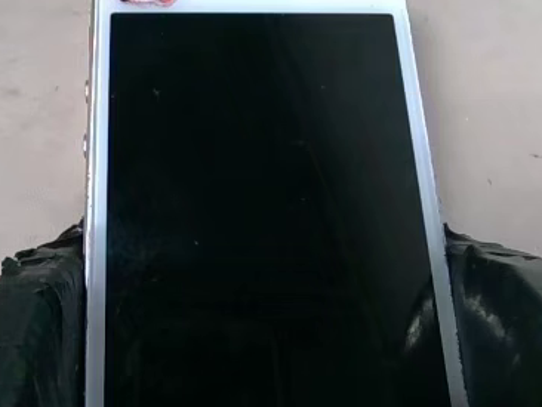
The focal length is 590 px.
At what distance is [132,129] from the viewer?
0.094 metres

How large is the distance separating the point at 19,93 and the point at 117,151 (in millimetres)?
34

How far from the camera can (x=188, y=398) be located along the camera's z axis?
8.1cm

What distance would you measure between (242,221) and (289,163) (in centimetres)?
1.3

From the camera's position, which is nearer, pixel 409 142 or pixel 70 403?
pixel 70 403

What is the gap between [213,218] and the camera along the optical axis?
0.299 feet

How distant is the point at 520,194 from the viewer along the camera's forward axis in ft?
0.384

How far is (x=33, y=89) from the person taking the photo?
0.365 ft

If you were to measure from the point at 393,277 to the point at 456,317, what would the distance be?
11 mm

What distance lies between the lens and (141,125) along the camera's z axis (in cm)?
9.5

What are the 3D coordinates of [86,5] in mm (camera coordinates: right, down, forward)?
(-38, -41, 119)

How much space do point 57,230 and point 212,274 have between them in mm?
34

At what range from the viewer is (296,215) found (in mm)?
93

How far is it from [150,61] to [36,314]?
50 millimetres

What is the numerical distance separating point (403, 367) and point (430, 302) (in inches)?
0.43

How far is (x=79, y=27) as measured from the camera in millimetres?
117

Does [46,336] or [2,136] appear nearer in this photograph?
[46,336]

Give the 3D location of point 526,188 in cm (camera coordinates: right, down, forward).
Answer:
(4.9, -0.3, 11.7)

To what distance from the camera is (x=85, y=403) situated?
0.078 m

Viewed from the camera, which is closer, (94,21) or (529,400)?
(529,400)

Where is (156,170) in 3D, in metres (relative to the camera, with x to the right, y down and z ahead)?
(-0.018, -0.005, 0.092)
